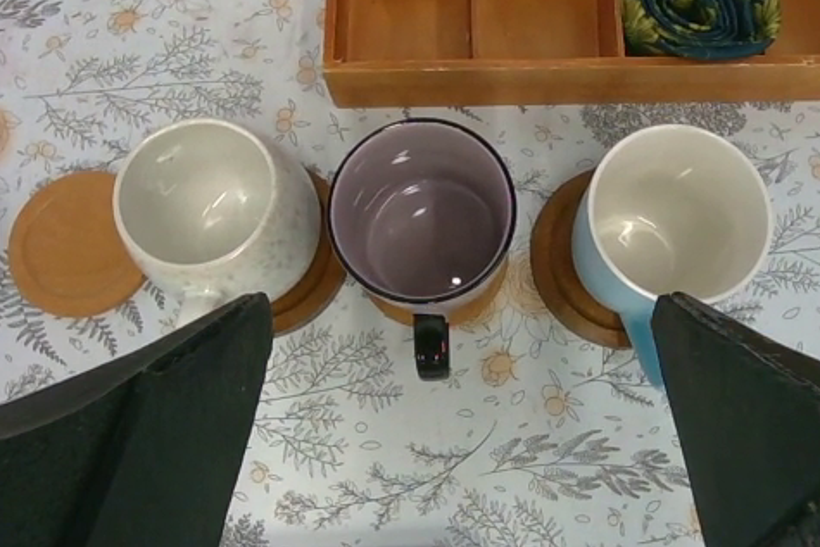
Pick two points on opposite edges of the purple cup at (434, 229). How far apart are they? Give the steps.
True span ≈ 9.3 cm
Edges: (369, 135), (479, 294)
Span in pixels = √((479 − 369)² + (294 − 135)²) = 193 px
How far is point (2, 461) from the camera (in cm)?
6.4
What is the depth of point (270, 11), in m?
0.45
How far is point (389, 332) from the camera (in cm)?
39.3
